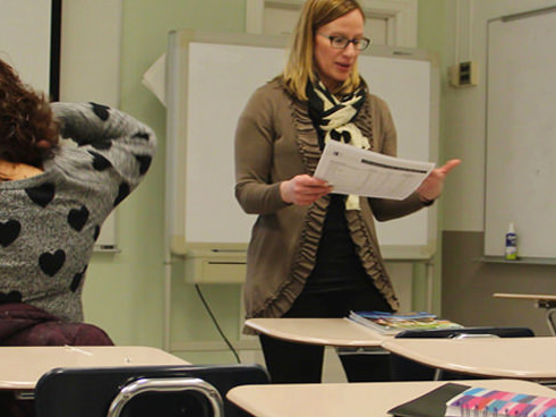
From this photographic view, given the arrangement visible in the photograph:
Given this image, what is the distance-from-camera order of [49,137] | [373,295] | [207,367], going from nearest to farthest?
1. [207,367]
2. [49,137]
3. [373,295]

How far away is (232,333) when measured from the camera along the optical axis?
478cm

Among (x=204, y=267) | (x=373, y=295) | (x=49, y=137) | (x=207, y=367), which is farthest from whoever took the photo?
(x=204, y=267)

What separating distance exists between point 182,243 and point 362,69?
4.34ft

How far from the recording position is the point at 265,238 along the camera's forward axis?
7.83 ft

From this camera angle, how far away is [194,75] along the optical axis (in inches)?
174

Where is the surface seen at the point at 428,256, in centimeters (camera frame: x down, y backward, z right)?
(25, -495, 80)

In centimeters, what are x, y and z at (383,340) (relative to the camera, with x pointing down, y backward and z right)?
(28, -199, 22)

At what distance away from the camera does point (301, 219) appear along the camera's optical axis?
2.34 m

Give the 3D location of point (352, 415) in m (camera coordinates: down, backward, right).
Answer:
(0.29, -1.31, 0.10)

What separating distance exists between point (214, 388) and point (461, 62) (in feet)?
13.3

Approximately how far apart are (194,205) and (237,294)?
62 centimetres

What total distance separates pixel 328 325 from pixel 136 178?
59 centimetres

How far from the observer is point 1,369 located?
1.46m

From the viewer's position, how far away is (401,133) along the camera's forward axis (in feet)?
16.0

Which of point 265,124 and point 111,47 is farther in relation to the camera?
point 111,47

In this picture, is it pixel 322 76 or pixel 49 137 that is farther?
pixel 322 76

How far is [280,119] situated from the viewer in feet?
7.84

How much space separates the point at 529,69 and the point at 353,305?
9.01 feet

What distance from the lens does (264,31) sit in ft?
16.2

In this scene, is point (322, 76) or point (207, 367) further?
point (322, 76)

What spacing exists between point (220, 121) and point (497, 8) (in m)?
1.68

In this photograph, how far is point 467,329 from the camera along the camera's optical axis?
2176 millimetres
